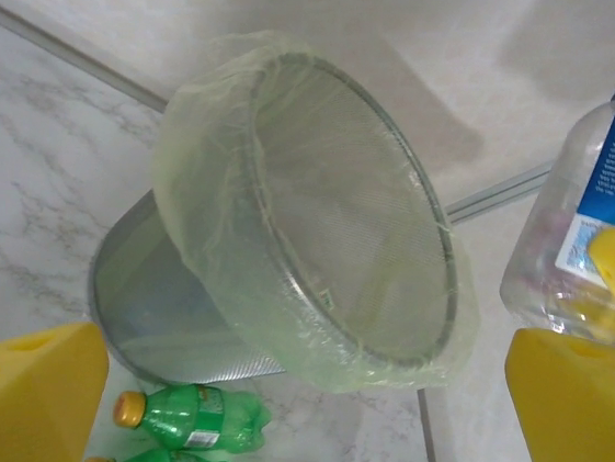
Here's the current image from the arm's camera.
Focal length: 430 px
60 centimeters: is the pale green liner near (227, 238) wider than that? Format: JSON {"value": false}
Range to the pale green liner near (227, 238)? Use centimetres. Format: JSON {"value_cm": 25.2}
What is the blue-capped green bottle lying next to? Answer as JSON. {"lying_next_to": "a mesh bin", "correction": "the green bottle's cap is orange-yellow, not blue"}
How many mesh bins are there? Just one
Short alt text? Lined mesh bin with plastic bottles nearby
